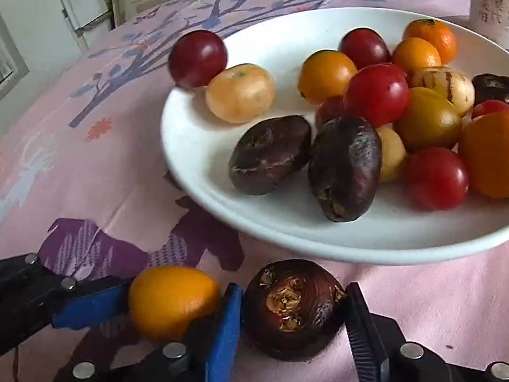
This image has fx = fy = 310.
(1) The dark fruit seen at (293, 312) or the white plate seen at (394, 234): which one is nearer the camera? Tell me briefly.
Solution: Closer: the dark fruit
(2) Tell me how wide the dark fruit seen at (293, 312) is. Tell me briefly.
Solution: Looks like 3.8 centimetres.
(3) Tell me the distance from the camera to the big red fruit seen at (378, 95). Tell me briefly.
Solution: About 12.8 centimetres.
